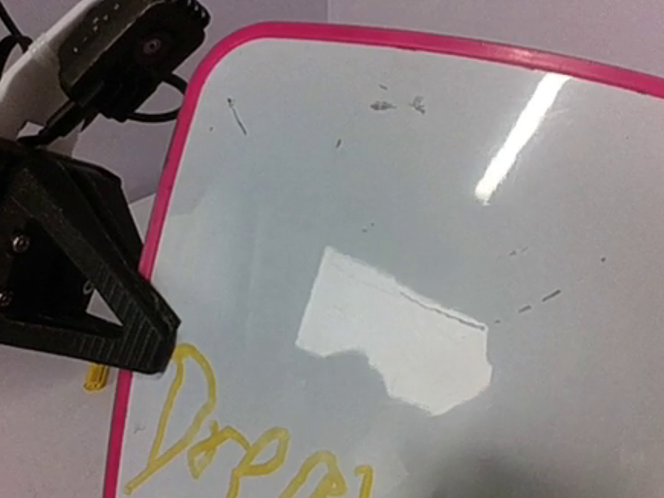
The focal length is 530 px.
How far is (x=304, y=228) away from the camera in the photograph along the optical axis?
14.9 centimetres

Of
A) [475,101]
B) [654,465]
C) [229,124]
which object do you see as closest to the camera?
[654,465]

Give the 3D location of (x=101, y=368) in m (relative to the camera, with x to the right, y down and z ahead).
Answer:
(-0.183, 0.092, 0.383)

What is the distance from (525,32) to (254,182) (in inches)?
19.88

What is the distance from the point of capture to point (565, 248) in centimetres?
12.3

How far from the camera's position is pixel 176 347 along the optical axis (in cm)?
16.1

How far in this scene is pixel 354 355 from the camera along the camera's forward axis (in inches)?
5.52

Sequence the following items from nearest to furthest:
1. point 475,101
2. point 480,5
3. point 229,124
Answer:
point 475,101, point 229,124, point 480,5

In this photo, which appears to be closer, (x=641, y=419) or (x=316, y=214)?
(x=641, y=419)

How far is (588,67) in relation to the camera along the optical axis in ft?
0.409

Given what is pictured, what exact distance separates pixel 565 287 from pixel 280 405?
0.085 metres

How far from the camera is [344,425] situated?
0.139 m

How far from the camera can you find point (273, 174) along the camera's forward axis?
15.4 centimetres

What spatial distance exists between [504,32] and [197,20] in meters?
0.483

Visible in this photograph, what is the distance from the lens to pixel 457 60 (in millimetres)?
138

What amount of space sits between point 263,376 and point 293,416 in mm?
15

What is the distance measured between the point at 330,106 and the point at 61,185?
0.096 metres

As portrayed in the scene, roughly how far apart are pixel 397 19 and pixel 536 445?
655 millimetres

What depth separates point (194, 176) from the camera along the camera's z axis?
0.538 feet

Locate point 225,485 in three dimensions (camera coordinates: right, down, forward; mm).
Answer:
(-34, 73, 150)

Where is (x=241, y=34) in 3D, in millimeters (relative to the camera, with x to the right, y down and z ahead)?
(-30, -71, 163)

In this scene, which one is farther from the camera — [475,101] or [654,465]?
[475,101]

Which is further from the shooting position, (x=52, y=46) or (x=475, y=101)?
(x=52, y=46)
